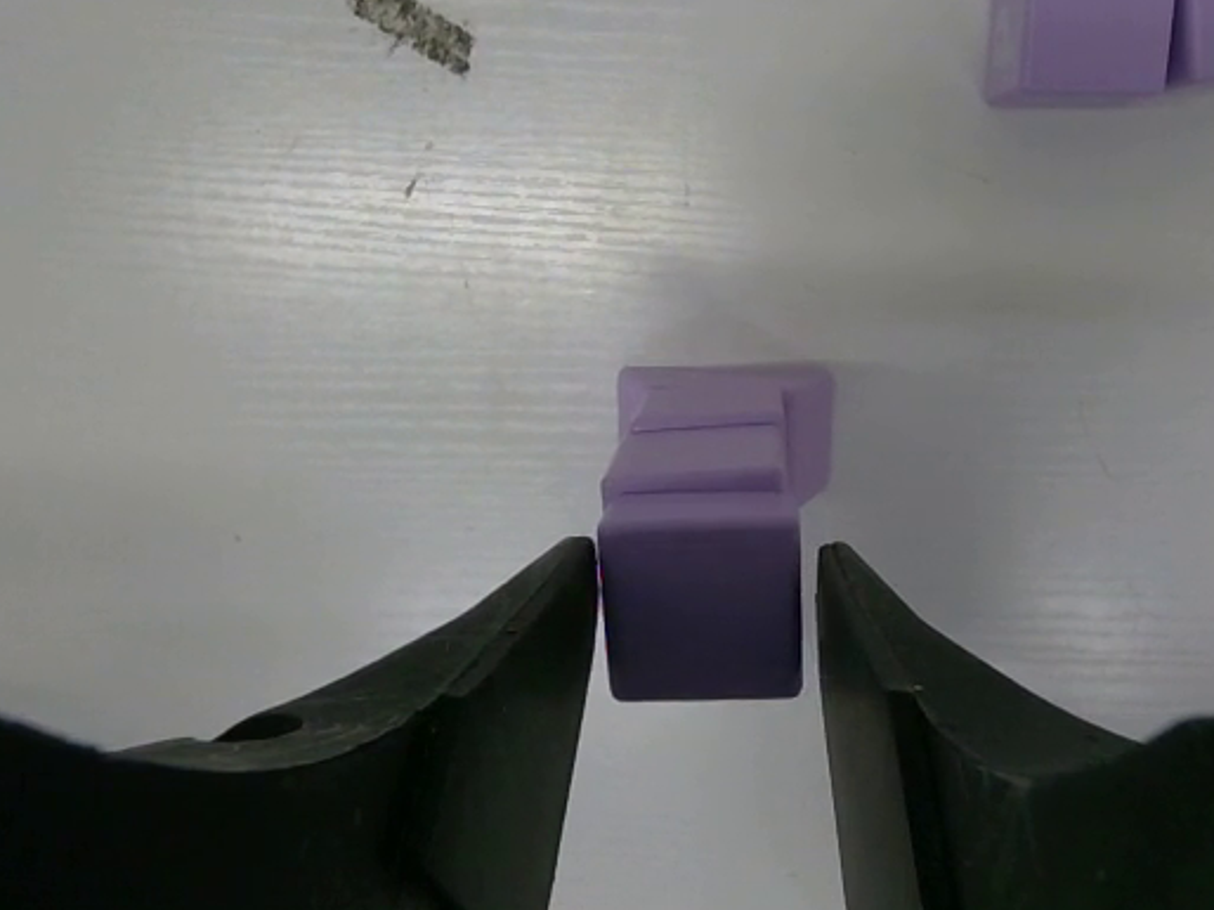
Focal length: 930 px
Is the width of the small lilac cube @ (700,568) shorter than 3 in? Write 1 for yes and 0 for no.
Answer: 1
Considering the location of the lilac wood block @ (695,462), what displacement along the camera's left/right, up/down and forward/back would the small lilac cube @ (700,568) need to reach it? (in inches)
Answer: 0.1 in left, 0.6 in up, 0.6 in forward.
